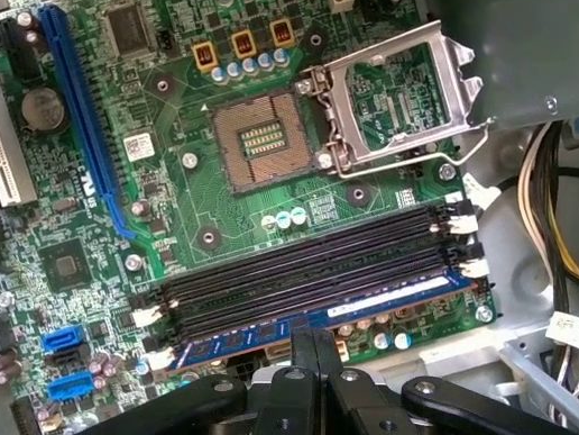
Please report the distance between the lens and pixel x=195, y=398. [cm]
10.0 centimetres.
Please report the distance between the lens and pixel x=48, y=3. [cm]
20.3 centimetres.
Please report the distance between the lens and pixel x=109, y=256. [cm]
21.6 centimetres.
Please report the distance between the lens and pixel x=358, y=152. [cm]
20.3 centimetres.
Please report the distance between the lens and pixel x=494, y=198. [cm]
21.4 centimetres.
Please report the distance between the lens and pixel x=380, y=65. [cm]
20.8 centimetres.
